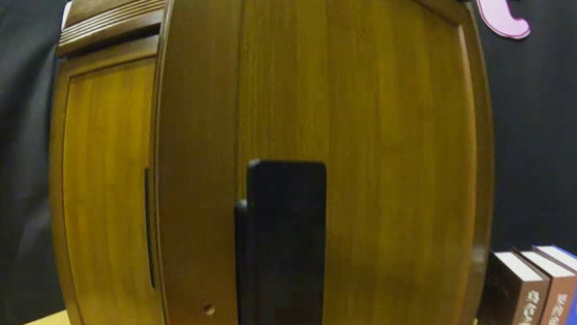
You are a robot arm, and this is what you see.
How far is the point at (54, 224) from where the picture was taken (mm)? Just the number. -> 414
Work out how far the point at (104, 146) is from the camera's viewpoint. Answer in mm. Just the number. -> 393
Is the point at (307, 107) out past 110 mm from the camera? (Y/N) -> Y.
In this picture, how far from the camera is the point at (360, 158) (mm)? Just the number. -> 215
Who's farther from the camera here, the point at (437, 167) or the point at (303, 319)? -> point at (437, 167)
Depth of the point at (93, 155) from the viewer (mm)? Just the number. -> 397
